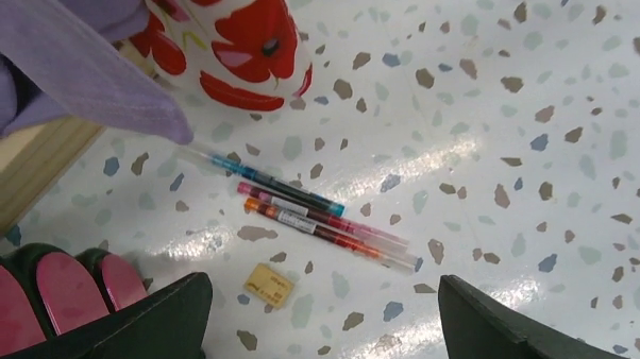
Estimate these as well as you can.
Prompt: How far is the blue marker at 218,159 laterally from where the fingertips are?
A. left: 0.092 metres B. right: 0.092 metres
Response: A

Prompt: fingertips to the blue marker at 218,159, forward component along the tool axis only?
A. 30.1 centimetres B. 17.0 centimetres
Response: B

